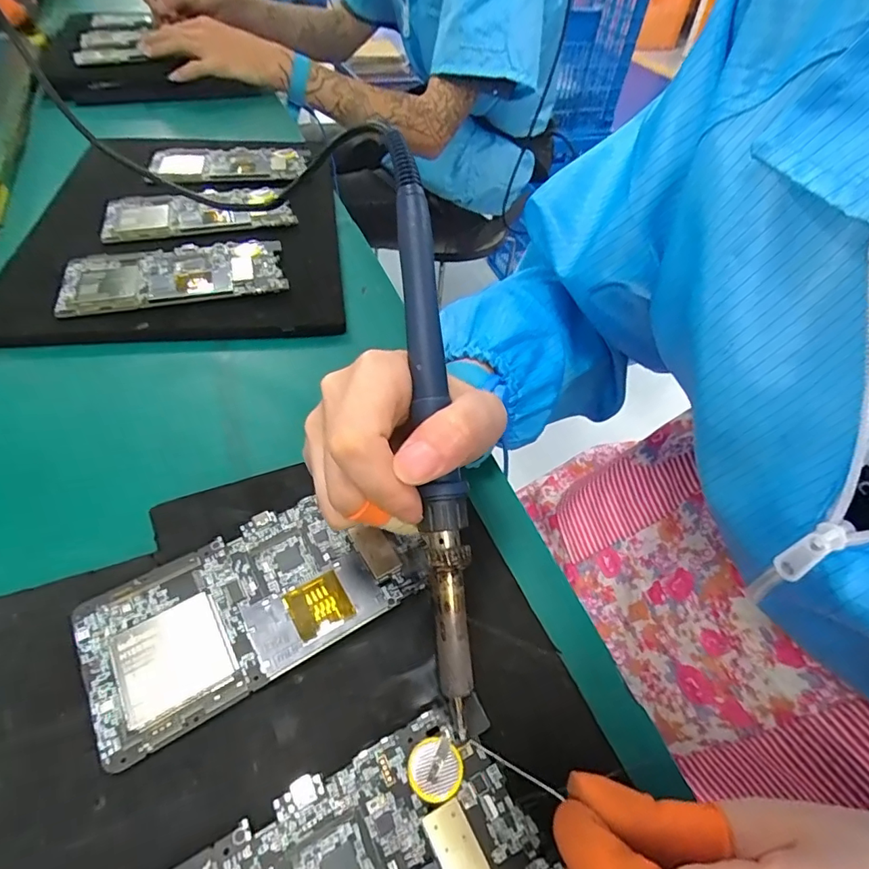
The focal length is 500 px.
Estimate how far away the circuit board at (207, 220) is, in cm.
44.3
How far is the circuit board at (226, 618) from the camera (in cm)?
22.6
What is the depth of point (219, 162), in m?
0.507
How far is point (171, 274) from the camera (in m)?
0.382
